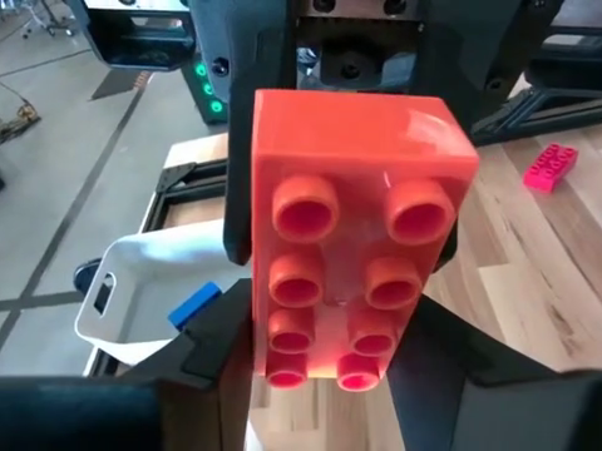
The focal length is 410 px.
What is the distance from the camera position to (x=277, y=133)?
60 mm

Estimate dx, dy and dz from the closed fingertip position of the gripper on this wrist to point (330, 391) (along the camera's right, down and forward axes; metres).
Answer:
(0.022, 0.133, 0.265)

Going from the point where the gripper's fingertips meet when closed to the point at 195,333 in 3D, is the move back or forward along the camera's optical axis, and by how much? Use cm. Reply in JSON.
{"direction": "back", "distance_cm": 3.8}

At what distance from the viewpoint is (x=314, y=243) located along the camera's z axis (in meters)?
0.07

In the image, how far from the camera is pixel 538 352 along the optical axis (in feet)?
1.18

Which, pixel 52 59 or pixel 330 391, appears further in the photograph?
pixel 52 59

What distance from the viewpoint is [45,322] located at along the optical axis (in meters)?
1.68

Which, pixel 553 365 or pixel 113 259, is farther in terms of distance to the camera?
pixel 113 259

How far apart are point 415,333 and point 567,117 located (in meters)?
0.58

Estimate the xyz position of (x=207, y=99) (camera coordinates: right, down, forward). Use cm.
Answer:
(-53.5, -71.8, 229.7)

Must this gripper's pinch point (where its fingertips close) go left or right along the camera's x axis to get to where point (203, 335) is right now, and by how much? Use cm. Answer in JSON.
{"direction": "left", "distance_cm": 2.2}

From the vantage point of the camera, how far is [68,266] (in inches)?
74.74

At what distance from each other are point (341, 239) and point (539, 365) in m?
0.04

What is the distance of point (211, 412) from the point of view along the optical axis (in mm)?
54

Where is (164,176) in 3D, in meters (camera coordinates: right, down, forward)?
(-0.223, -0.081, 0.654)

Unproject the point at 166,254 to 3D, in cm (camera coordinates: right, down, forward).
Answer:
(-16.5, 3.6, 48.9)

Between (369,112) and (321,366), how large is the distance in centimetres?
5.8

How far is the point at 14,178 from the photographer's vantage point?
103.94 inches

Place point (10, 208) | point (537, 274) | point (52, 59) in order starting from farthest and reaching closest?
point (52, 59) > point (10, 208) > point (537, 274)

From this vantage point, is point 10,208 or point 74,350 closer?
point 74,350

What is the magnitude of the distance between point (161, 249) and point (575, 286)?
1.438 ft

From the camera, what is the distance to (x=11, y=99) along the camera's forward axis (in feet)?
11.62

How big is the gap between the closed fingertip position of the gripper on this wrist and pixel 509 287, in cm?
36.0

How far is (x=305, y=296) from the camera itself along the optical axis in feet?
0.23

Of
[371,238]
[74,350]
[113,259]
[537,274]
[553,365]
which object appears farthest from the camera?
[74,350]

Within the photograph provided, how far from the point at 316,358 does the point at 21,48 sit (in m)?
5.93

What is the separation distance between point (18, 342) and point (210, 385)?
6.638ft
